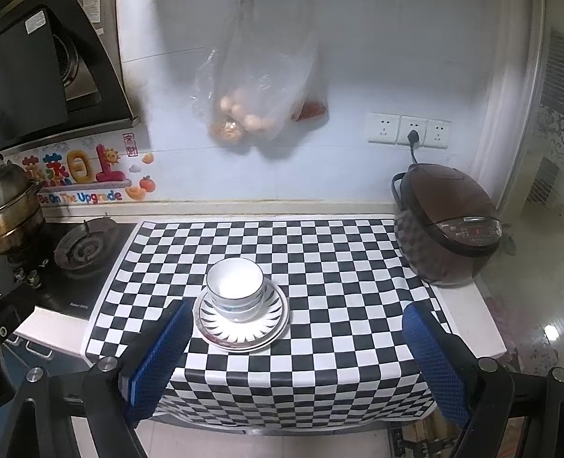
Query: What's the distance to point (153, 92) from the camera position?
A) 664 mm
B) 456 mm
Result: A
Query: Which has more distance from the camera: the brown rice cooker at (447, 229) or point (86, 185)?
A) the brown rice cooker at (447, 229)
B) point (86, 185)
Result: B
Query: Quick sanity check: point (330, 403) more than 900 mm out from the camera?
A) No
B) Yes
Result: A
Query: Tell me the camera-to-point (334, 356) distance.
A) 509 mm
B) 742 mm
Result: A
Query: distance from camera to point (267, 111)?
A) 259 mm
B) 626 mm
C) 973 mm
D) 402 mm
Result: B
